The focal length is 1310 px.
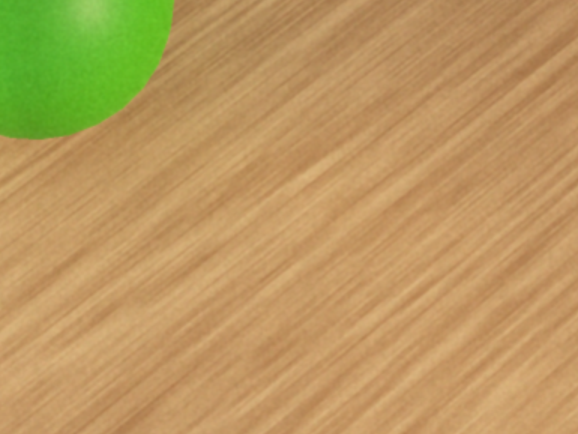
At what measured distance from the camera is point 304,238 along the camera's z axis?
0.328 metres

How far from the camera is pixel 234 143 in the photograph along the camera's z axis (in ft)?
1.099

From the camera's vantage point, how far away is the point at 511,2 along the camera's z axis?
342 mm

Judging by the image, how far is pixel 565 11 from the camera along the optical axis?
340mm

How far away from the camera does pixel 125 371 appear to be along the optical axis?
1.053ft

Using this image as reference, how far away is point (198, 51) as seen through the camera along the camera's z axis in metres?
0.342

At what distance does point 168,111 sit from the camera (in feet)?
1.110
